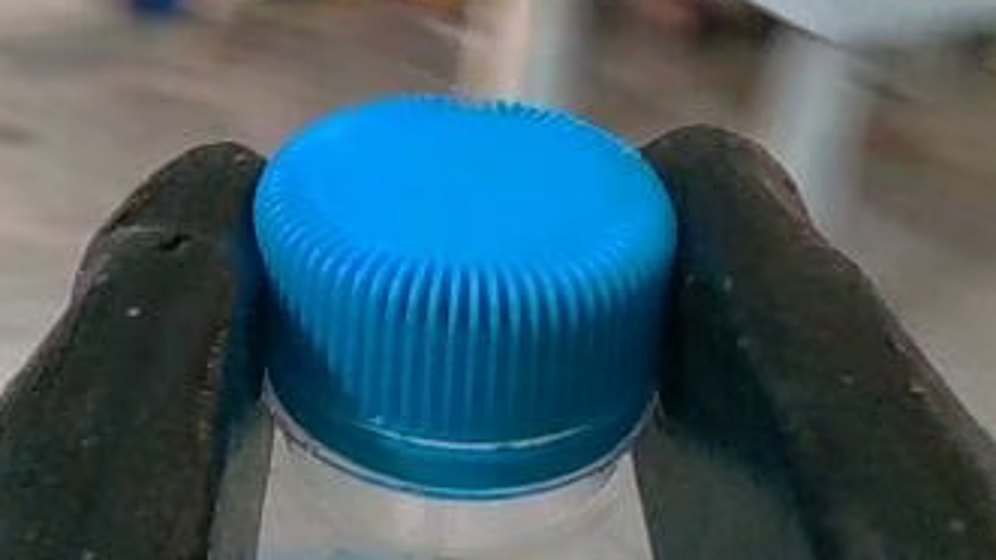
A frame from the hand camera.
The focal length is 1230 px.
(1) Do you know how wide the blue cap at column 467, row 257 is (millimeters)?
Solution: My estimate is 26 mm.
(2) How far away does the blue cap at column 467, row 257 sit from the point where this was shot (millimeters)?
Solution: Approximately 78 mm.
